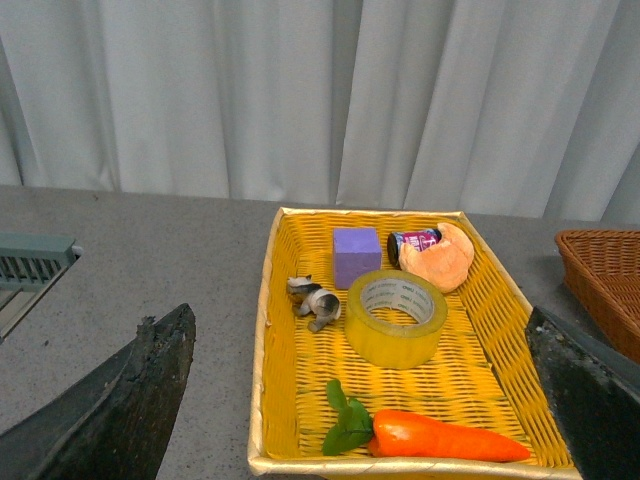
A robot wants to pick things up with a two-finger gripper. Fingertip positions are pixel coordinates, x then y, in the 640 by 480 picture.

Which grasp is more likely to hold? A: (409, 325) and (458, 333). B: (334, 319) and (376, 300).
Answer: A

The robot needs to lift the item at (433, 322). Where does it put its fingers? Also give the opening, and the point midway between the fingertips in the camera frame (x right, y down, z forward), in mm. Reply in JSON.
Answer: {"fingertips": [[402, 313], [453, 314]], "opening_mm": 59, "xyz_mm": [127, 80, 466]}

